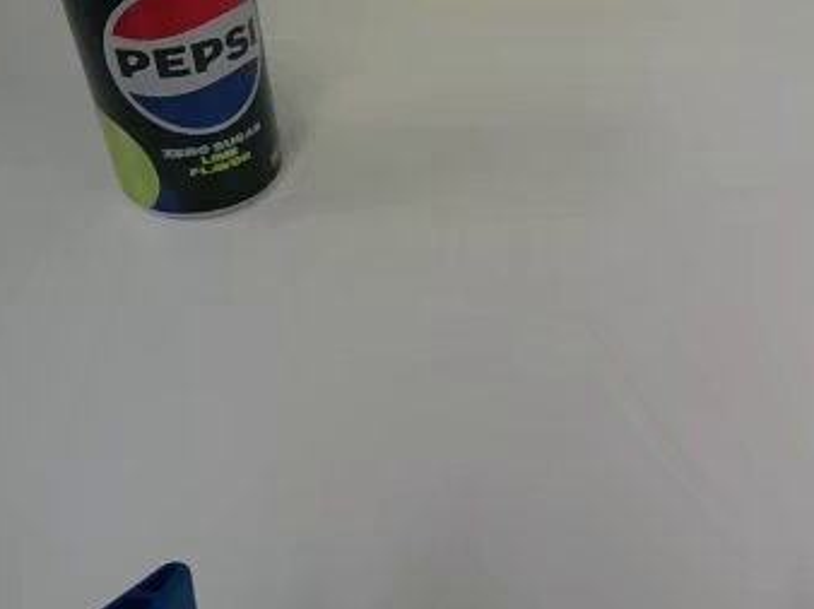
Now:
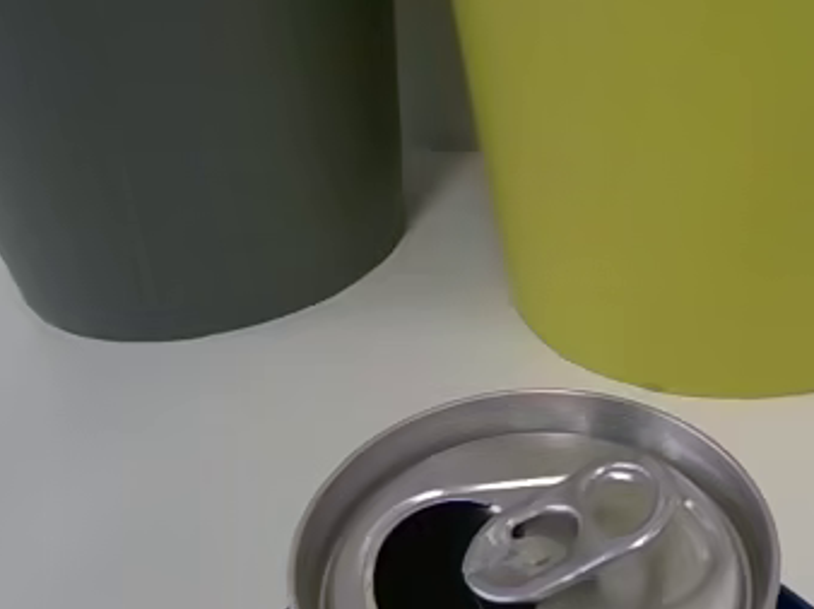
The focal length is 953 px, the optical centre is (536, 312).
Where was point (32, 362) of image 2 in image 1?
out of view
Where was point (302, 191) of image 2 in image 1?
out of view
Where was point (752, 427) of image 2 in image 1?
out of view
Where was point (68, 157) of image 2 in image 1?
out of view
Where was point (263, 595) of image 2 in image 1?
hidden
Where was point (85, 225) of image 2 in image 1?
out of view
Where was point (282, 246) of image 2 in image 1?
out of view
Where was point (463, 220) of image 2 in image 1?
out of view
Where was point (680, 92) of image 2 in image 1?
out of view
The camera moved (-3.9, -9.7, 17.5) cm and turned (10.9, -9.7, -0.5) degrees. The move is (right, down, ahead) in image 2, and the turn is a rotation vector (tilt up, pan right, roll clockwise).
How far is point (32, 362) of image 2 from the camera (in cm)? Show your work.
Same point in image 1: out of view, so can't triangulate
Estimated depth ≈ 32.7 cm
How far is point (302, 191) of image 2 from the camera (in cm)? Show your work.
Same point in image 1: out of view, so can't triangulate
Estimated depth ≈ 32.4 cm
